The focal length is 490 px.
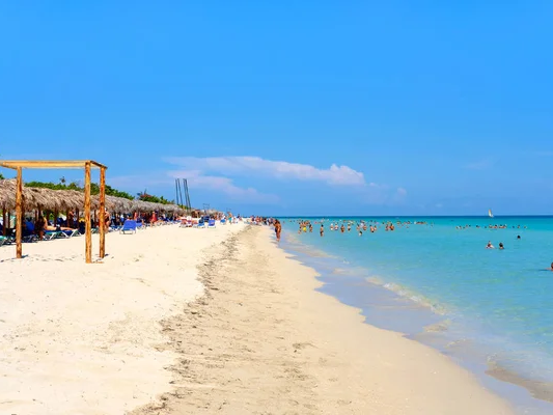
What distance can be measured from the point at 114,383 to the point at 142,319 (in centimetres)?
230

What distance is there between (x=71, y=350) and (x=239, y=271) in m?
9.29

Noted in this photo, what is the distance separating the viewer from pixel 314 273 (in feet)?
51.4

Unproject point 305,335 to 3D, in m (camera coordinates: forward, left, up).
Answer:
(6.77, -0.40, -1.76)

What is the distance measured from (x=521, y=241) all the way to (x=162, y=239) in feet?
98.0

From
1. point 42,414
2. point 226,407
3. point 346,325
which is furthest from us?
point 346,325

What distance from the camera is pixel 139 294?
295 inches

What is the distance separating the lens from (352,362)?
5632 millimetres

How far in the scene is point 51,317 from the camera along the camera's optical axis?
558 centimetres

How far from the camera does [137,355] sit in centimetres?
465

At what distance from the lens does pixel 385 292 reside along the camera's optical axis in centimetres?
1204

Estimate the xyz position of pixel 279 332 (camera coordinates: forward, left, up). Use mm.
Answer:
(6749, -42, -1718)

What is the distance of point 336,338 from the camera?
268 inches

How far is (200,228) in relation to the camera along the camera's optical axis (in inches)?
1535

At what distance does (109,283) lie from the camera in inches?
314

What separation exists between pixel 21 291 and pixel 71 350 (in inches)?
115

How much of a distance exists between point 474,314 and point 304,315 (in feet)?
11.1

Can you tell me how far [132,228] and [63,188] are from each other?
11237 millimetres

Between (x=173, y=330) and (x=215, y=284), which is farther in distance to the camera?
(x=215, y=284)

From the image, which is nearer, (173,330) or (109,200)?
(173,330)

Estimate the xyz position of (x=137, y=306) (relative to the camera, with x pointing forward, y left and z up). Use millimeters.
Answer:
(6682, 1904, -1358)

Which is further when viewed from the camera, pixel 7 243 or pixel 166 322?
pixel 7 243

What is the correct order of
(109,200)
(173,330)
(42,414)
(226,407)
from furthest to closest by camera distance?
(109,200)
(173,330)
(226,407)
(42,414)
